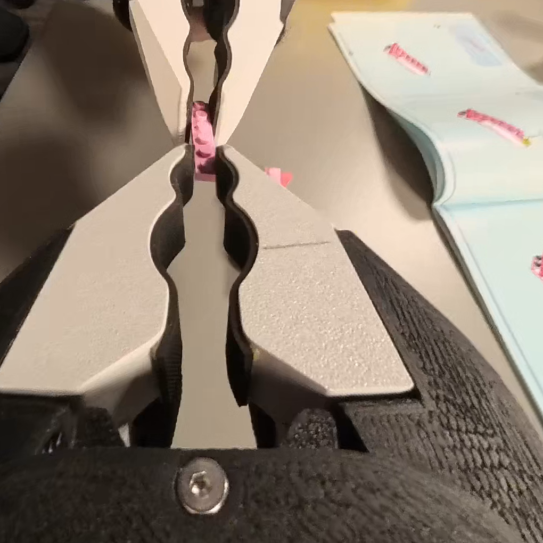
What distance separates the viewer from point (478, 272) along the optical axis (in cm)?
23.2

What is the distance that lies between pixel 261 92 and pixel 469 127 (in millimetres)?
123

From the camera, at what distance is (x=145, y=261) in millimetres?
86

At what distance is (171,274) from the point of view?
0.199 metres

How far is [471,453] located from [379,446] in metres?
0.012

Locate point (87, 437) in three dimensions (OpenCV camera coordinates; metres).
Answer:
(-0.026, 0.022, 0.061)

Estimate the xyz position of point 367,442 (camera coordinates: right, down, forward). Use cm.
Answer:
(1.2, 2.2, 6.6)

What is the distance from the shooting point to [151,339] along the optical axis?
7.3 centimetres

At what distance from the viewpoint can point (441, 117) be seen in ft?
0.840

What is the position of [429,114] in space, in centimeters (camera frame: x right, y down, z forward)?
(9.2, -9.6, 25.9)

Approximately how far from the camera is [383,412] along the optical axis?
70 millimetres

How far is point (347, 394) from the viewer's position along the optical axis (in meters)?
0.071

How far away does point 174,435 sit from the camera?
17.2cm

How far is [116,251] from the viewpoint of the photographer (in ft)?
0.287
